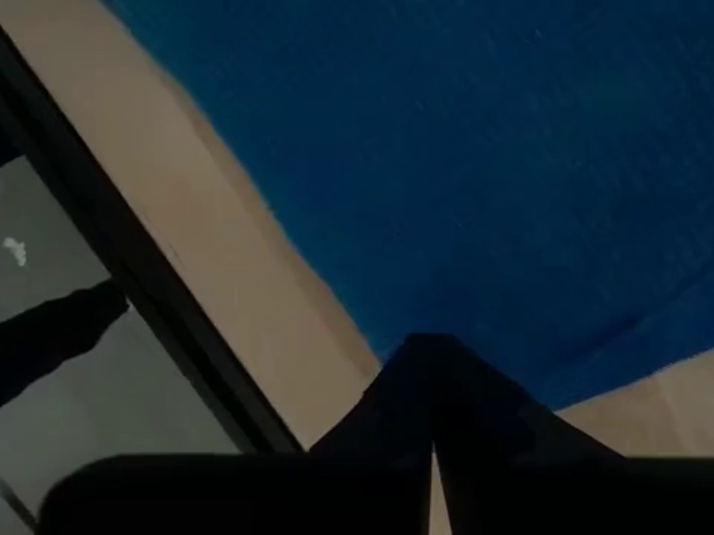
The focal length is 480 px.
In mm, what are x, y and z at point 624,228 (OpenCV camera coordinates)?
(52, -8, 91)

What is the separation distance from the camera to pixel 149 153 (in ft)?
0.407

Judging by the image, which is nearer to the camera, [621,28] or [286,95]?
[621,28]

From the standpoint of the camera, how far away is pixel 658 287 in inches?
3.61

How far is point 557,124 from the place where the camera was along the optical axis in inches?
3.52

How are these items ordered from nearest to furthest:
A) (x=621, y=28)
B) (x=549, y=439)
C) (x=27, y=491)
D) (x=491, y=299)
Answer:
(x=549, y=439) → (x=621, y=28) → (x=491, y=299) → (x=27, y=491)

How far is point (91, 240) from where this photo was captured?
0.458 feet

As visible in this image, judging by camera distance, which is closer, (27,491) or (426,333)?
(426,333)

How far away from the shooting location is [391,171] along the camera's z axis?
0.338 feet

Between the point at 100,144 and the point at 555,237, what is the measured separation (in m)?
0.114

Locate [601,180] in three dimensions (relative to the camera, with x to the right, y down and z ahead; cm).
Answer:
(4.7, -1.7, 9.0)

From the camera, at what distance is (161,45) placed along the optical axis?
11.3 centimetres

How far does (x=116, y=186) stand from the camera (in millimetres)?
132

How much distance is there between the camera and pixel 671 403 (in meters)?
0.099

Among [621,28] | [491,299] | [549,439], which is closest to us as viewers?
[549,439]

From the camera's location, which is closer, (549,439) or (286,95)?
(549,439)

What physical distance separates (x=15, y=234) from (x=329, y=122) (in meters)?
1.395

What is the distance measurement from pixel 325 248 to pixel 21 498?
191.4 cm

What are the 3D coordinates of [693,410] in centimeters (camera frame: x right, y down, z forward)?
(7.2, 3.1, 9.8)

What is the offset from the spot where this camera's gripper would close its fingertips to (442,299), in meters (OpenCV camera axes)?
(0.002, -0.012, 0.000)

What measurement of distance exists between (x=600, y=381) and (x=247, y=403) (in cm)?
9.4

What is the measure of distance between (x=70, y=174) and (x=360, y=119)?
0.280 feet

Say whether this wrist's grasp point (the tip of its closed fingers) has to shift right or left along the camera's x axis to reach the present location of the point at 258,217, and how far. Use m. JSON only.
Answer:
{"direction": "left", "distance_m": 0.041}

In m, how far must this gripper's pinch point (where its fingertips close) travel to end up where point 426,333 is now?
0.006

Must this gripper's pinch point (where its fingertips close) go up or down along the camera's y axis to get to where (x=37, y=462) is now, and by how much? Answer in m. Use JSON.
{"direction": "down", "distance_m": 0.554}

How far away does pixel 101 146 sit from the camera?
12.8 centimetres

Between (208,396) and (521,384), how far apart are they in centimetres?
8.9
